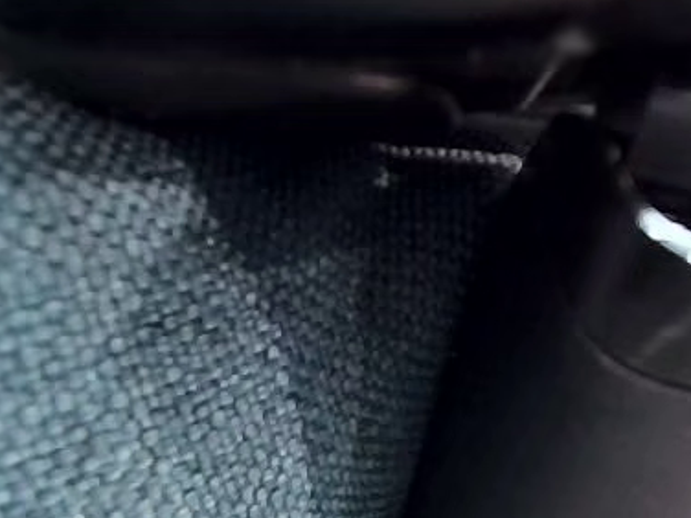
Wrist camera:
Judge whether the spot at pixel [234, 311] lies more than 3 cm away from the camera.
Yes.
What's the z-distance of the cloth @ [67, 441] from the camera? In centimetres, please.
Approx. 4.9 cm.
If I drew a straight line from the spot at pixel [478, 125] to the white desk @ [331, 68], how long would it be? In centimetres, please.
No white desk in view, so I can't say.
